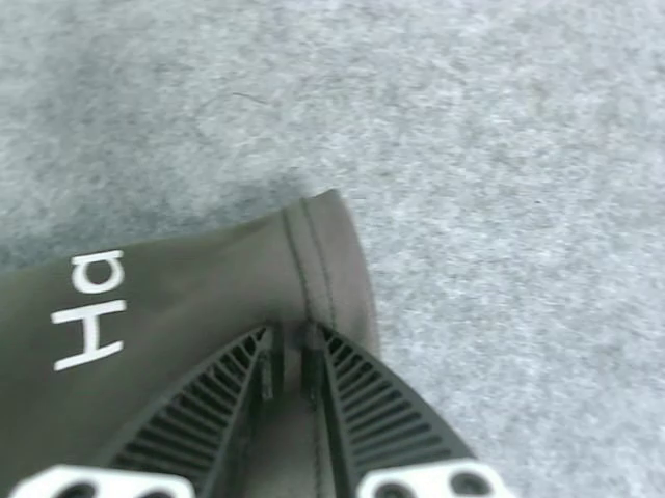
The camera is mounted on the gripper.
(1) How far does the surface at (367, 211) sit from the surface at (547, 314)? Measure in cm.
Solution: around 7.2 cm
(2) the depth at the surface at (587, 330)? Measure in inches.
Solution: around 6.4 in
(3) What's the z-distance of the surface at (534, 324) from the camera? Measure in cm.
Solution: around 16.4 cm
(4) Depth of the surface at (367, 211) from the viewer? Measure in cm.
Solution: around 17.3 cm
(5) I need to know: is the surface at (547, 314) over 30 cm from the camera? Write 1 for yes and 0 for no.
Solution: 0
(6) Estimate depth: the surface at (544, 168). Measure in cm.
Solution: around 17.5 cm
